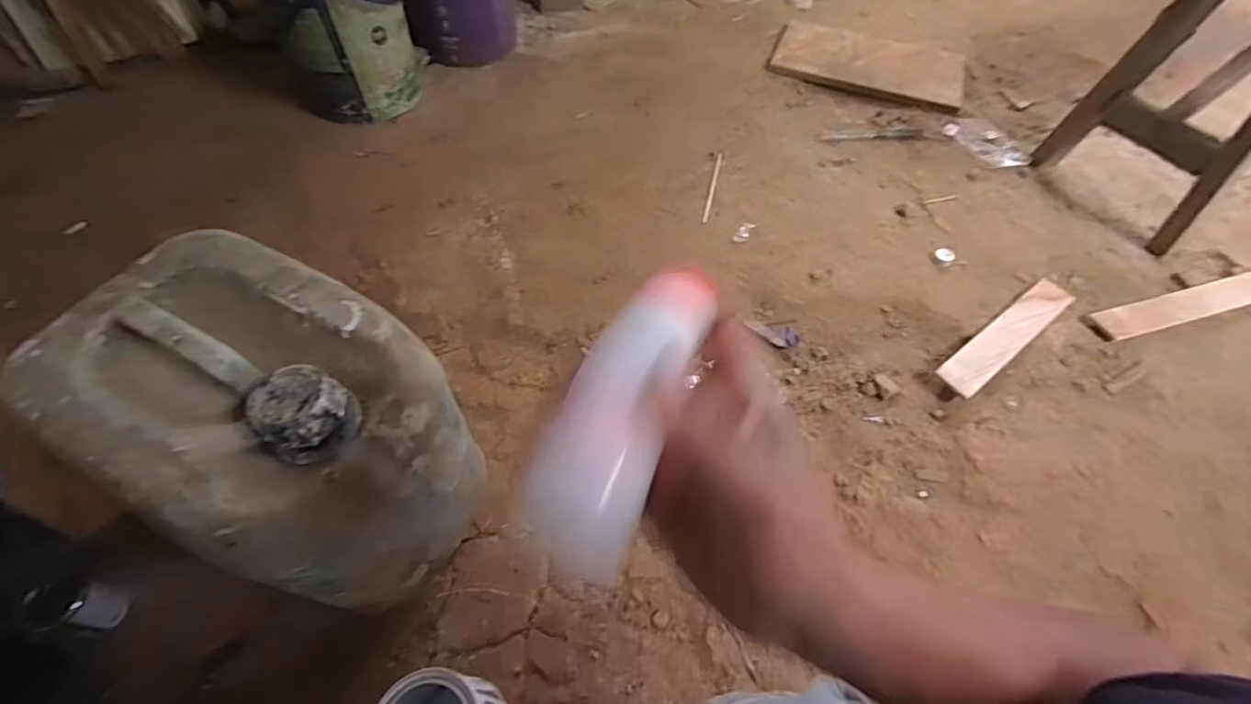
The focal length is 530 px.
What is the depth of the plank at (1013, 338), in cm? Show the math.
Edges: (949, 386), (1061, 287)
Actual size ≈ 25.9 cm
Apparent size = √((1061 − 949)² + (386 − 287)²) = 149 px
Distance = focal length × actual size / apparent size = 530 × 25.9 / 149 = 92.1 cm
